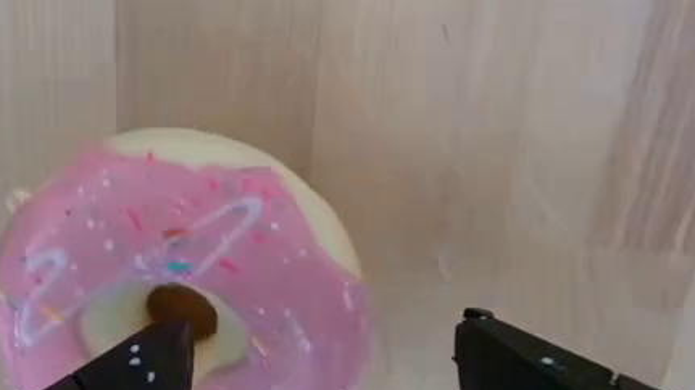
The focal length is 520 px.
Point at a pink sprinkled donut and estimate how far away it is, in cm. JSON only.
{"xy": [176, 207], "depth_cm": 9.8}
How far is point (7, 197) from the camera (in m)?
0.134
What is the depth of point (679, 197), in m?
0.119
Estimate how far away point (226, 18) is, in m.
0.118
